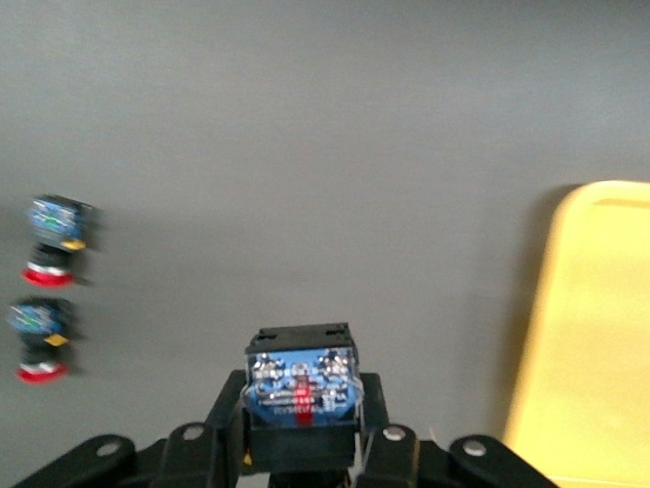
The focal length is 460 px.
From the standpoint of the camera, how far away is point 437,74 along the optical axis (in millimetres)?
376

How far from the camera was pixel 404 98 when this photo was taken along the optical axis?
382 mm

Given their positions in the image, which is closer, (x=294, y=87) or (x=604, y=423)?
(x=294, y=87)

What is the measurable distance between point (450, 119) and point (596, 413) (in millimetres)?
324

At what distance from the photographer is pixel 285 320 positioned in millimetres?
437

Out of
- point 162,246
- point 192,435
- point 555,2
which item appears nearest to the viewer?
point 192,435

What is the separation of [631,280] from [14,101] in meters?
0.57

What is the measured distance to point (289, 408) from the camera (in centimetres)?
13.9

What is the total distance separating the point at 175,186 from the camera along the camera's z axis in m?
0.41

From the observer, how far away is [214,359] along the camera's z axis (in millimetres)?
450

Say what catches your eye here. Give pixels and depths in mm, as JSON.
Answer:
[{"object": "dark-bodied button", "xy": [301, 394], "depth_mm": 139}]

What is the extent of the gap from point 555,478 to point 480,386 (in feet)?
0.44

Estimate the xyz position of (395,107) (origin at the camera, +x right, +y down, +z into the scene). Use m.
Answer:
(0.060, -0.115, 0.384)

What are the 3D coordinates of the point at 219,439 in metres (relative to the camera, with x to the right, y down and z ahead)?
(-0.028, 0.052, 0.121)

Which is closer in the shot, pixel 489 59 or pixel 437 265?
pixel 489 59

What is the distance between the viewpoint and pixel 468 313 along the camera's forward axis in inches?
16.78

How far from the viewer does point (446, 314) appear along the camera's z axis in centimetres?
42.8

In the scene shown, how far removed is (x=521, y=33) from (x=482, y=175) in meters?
0.12
